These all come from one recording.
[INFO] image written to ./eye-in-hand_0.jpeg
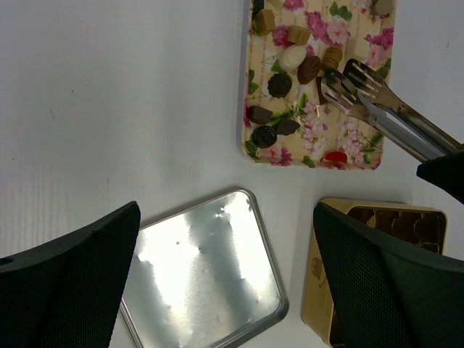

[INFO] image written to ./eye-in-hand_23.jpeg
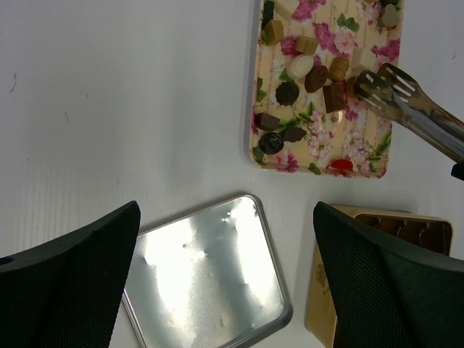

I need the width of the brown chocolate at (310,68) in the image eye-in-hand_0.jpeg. Approximately 2.5 cm.
